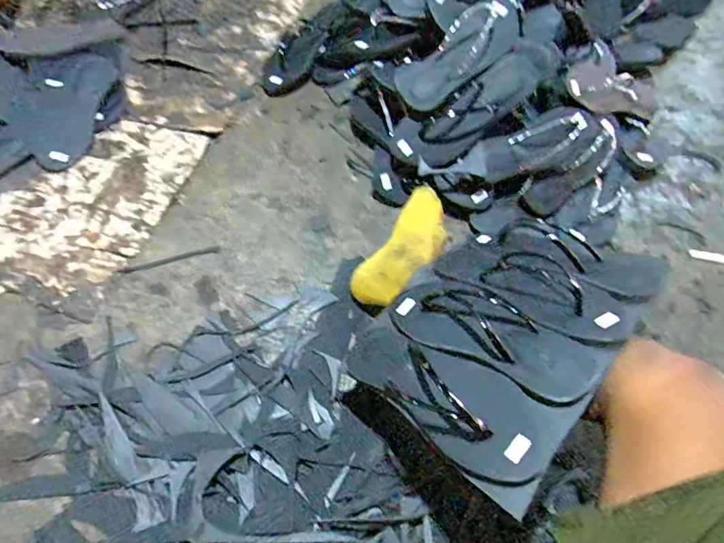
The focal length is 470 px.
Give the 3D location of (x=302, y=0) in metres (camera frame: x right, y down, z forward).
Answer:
(-0.140, -0.636, 1.102)

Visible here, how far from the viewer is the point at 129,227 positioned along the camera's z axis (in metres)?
0.782

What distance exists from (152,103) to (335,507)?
810 mm

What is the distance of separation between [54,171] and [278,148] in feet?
1.286

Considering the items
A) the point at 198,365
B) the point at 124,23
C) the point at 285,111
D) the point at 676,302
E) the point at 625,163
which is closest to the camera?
the point at 198,365

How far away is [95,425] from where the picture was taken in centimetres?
62.3

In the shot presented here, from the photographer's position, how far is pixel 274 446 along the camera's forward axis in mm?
603

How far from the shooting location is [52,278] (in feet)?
2.357

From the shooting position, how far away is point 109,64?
96.4cm

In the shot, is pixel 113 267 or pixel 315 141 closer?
pixel 113 267

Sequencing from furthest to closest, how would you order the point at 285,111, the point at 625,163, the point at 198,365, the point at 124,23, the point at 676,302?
the point at 124,23, the point at 285,111, the point at 625,163, the point at 676,302, the point at 198,365

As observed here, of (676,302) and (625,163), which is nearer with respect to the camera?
(676,302)

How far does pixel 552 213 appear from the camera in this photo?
0.782 meters

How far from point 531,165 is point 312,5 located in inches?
26.99

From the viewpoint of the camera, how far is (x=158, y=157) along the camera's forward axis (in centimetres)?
86.3

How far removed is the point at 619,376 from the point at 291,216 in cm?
55.6

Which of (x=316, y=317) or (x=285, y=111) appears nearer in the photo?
(x=316, y=317)

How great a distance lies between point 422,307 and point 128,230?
1.688 ft

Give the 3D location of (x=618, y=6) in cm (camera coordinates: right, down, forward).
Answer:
(57.5, -59.5, 105.5)

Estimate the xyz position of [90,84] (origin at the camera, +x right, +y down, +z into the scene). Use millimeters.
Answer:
(-537, -370, 927)

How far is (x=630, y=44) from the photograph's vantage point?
1.038 meters

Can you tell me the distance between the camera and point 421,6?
791mm

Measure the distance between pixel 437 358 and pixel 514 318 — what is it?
0.317 ft
